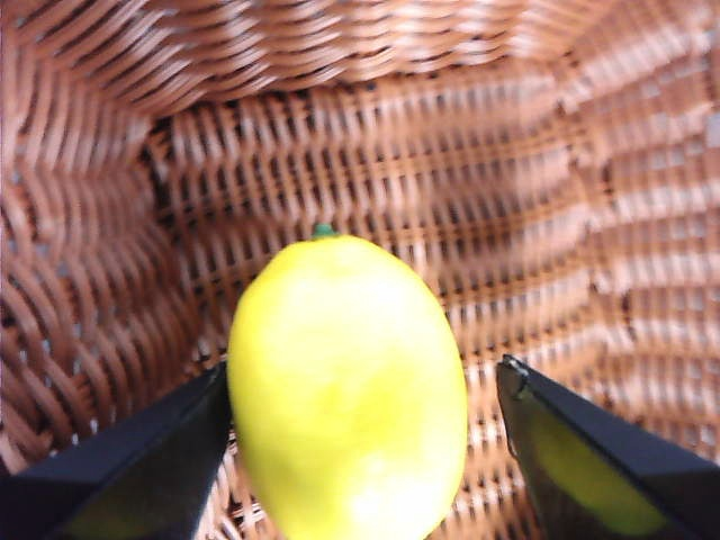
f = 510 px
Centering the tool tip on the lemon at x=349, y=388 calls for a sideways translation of 0.4 cm left.
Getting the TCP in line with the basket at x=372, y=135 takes 0.1 cm right and 5.5 cm up.
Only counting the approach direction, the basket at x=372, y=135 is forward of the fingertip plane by 5.3 cm.
